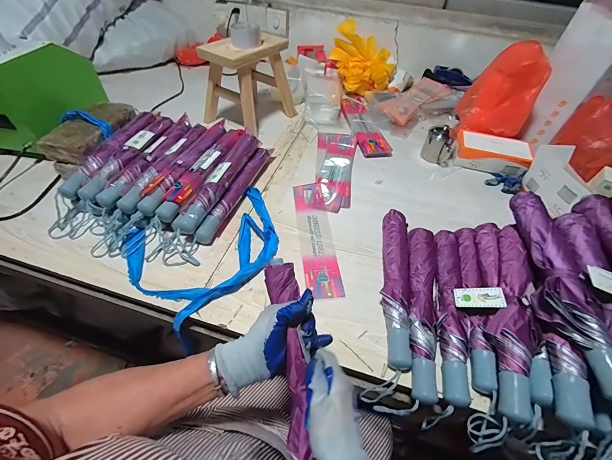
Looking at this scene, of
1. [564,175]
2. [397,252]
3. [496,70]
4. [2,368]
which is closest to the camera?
[397,252]

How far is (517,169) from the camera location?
0.80 m

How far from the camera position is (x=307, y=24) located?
110.6cm

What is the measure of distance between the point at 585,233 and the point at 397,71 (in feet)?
3.03

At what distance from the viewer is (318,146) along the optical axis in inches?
34.11

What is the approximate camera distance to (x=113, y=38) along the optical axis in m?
1.03

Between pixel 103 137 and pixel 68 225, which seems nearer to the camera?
pixel 68 225

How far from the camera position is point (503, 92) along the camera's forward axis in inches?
30.87

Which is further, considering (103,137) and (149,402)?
(103,137)

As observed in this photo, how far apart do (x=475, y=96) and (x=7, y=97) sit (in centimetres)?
123.2

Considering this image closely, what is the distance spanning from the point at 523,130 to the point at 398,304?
793 mm

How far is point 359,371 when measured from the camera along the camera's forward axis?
1.517ft

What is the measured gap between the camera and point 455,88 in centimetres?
110.0

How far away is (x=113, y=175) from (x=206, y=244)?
26.3 centimetres

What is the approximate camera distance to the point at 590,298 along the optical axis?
39.9cm

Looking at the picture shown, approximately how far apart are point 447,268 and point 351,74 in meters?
0.84

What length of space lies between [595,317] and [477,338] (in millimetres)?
155

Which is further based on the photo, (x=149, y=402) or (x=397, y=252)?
(x=397, y=252)

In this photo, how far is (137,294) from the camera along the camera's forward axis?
0.53 metres

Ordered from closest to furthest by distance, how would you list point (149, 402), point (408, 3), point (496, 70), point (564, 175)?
point (149, 402)
point (564, 175)
point (496, 70)
point (408, 3)

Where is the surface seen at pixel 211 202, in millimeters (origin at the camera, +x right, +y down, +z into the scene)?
(-209, -61, 620)

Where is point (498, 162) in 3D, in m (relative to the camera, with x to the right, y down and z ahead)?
(0.551, -0.193, 0.801)

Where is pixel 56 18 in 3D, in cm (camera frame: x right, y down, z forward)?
(-75.9, -64.2, 85.3)
